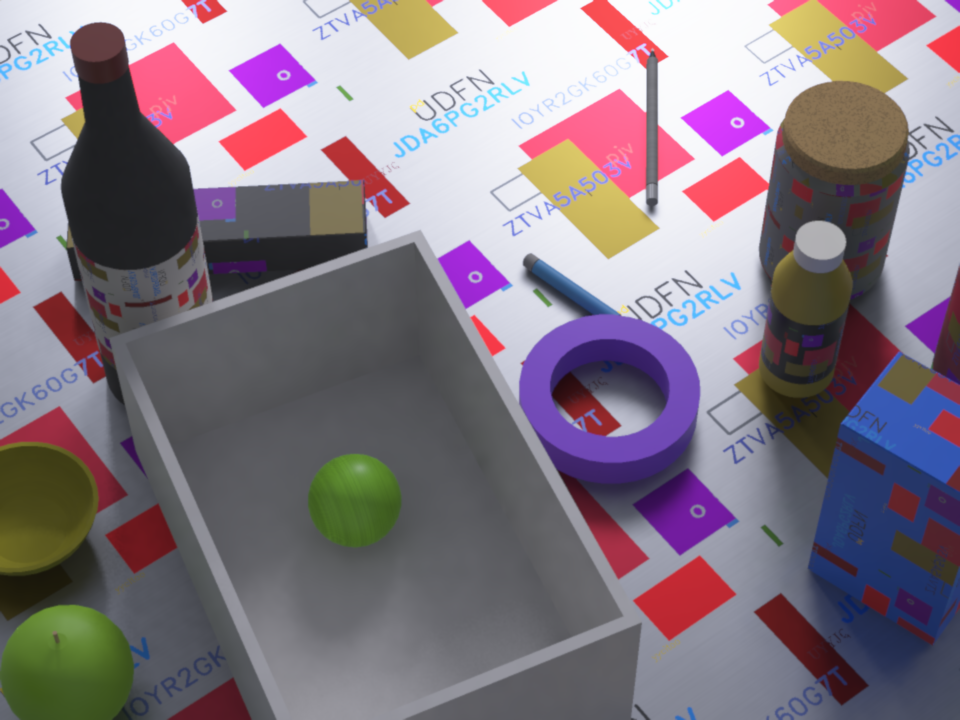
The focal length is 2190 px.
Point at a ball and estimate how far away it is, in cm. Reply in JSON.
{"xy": [354, 500], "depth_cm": 130.1}
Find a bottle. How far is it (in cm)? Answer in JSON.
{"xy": [806, 313], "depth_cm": 133.9}
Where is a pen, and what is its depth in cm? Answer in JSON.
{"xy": [567, 286], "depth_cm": 145.2}
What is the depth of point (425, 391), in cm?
141.1
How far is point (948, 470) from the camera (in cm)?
119.0
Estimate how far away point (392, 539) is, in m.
1.345
